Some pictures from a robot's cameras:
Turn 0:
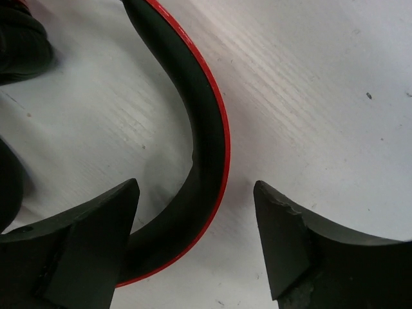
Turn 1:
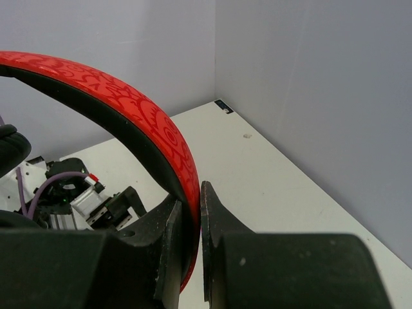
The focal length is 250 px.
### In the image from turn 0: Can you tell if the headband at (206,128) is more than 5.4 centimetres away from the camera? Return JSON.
{"estimate": true}

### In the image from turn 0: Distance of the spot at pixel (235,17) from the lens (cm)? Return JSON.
{"estimate_cm": 12.7}

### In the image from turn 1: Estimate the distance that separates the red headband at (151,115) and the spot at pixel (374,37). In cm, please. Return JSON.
{"estimate_cm": 58.9}

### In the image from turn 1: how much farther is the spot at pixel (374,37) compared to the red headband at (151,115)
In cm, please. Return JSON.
{"estimate_cm": 39.9}

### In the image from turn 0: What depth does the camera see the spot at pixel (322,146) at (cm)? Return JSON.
{"estimate_cm": 14.7}

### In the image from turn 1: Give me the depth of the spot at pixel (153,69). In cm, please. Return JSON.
{"estimate_cm": 91.9}

